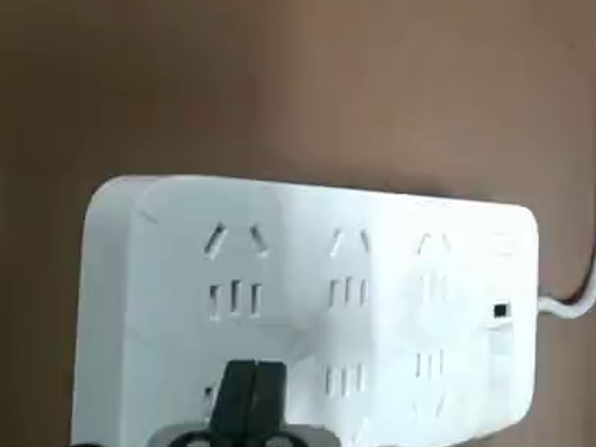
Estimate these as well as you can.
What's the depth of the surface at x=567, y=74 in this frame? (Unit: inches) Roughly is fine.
13 in
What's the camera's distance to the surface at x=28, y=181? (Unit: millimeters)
154 mm
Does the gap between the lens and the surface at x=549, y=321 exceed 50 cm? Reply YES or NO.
NO
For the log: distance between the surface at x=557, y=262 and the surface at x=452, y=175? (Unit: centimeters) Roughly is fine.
10 cm
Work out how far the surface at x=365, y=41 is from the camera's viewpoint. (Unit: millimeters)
233 mm
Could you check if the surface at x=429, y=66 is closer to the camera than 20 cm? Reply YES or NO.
NO
